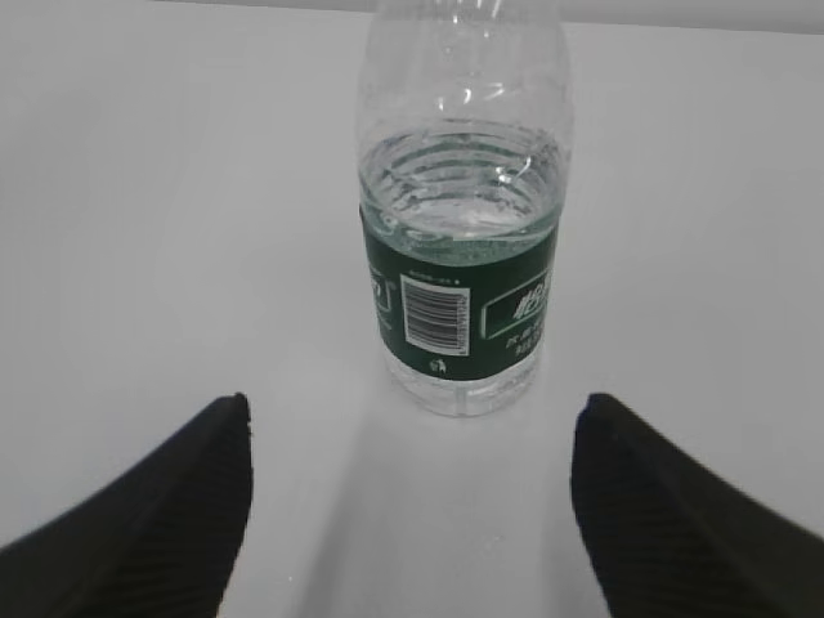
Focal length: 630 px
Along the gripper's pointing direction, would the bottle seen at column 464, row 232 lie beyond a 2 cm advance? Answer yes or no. yes
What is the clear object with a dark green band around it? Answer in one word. Bottle
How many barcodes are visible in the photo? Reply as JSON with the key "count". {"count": 1}
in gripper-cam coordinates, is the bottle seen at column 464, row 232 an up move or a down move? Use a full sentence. To aim directly at the bottle seen at column 464, row 232, the end effector must shift, in its own camera frame, up.
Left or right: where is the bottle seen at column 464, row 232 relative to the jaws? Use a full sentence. Relative to my fingers, the bottle seen at column 464, row 232 is on my right.
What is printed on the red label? The label is green, not red; it has a barcode and white lettering.
